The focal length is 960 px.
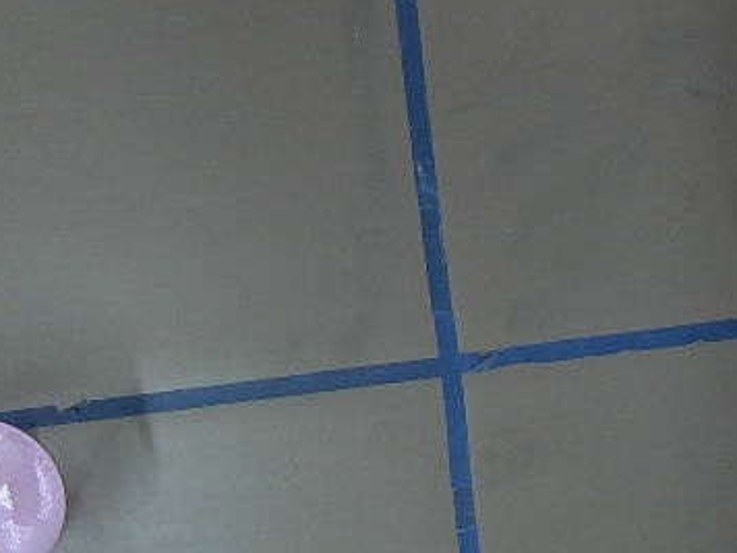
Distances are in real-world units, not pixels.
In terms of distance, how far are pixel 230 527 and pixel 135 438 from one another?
0.065 m

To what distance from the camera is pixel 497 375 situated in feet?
1.543

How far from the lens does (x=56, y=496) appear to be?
47.0 centimetres

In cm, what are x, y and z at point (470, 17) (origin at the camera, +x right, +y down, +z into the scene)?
(4.8, -11.9, 45.5)

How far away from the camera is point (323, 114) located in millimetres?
460

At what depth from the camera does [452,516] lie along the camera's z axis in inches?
18.79

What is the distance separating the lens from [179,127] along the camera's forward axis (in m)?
0.461

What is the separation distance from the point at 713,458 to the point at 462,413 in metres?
0.130

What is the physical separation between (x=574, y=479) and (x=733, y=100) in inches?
7.83

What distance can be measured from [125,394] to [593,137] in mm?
257

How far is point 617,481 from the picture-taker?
0.474m

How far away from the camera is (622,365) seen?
0.469 metres

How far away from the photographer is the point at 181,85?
45.9 centimetres

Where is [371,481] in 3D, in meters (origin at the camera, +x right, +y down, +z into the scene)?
(0.001, 0.103, 0.476)

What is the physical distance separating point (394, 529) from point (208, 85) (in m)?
0.233

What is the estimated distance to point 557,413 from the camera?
1.547ft

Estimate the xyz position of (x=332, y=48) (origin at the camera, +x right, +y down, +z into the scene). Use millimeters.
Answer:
(-16, -105, 457)

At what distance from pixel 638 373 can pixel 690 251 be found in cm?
6.5
